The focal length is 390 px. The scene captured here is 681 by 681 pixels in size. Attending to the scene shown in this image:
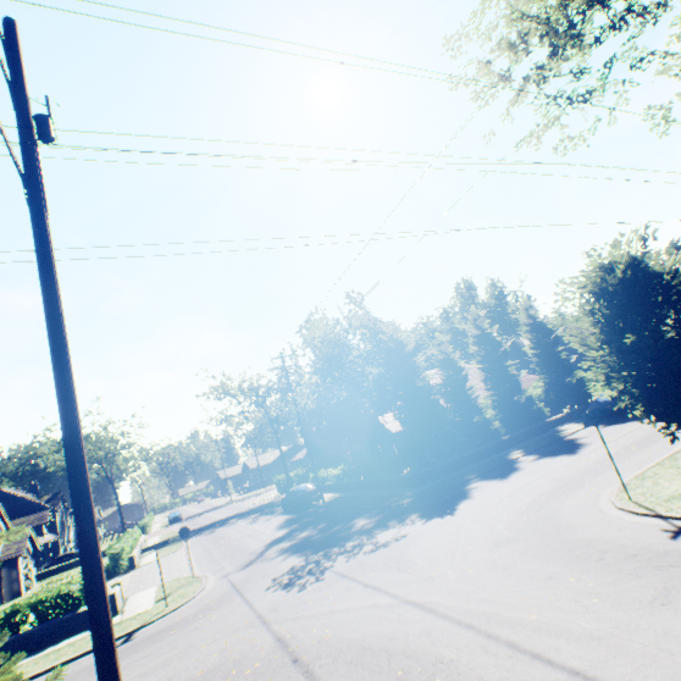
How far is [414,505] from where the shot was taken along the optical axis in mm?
18478

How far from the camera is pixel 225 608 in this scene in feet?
40.7

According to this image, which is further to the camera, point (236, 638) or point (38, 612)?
point (38, 612)

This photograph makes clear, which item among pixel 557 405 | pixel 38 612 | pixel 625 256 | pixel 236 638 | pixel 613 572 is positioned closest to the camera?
pixel 613 572

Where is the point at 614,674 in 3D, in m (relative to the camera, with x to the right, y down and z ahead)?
(3.58, 4.38, 5.03)

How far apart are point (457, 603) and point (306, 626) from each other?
146 inches

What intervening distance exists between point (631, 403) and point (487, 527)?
5.76 meters

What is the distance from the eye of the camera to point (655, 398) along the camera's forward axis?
874 cm

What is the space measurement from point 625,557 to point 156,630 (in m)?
13.5

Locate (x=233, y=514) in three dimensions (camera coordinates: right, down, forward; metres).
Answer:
(-11.87, 19.50, 42.88)

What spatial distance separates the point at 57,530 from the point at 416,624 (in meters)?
59.8

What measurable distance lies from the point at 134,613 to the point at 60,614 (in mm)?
3194

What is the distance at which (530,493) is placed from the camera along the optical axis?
1442 cm

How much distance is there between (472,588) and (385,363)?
2010 cm

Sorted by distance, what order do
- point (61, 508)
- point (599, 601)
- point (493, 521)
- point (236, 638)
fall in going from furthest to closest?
point (61, 508), point (493, 521), point (236, 638), point (599, 601)

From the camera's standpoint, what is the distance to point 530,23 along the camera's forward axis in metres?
15.1

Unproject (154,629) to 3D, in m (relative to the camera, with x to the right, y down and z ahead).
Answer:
(-6.13, 9.56, 12.58)

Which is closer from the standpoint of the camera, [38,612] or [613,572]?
[613,572]

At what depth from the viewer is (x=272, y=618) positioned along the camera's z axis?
409 inches

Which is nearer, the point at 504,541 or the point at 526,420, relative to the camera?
the point at 504,541

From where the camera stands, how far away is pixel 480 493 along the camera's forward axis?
1683 cm

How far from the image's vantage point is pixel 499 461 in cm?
2237

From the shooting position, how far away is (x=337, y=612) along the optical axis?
373 inches
